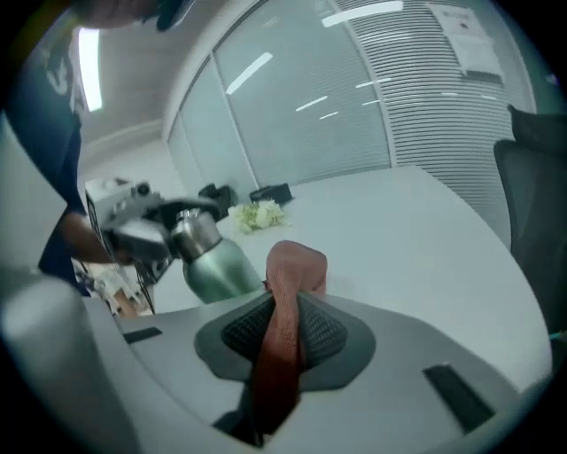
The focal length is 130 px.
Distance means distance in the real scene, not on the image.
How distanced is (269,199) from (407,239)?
1.595 feet

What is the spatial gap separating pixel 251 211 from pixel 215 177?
149.1 centimetres

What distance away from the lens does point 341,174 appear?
0.795 meters

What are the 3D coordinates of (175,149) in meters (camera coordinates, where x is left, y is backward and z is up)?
(1.992, -1.804, 1.368)

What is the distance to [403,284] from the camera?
118 mm

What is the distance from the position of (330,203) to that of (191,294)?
1.454 ft

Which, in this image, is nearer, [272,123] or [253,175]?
[272,123]

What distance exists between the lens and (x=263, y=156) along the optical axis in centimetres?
103.3

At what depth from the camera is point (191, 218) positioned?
0.375 ft

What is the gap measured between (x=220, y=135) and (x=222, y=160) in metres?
0.277

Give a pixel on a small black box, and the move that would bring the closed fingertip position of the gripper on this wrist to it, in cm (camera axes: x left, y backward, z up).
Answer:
[271, 194], offset (6.0, -46.3, 18.8)

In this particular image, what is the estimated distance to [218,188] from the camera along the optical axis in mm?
1468

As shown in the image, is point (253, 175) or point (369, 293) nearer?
point (369, 293)

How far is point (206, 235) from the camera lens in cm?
11.6

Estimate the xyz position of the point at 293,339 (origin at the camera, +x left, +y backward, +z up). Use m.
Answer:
(-0.005, -0.082, -0.084)

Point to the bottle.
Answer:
(213, 261)

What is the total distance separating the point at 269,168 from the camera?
3.480 ft

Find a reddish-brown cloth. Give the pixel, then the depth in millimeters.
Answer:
(287, 311), 91 millimeters

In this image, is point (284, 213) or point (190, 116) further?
point (190, 116)

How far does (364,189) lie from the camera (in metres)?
0.422
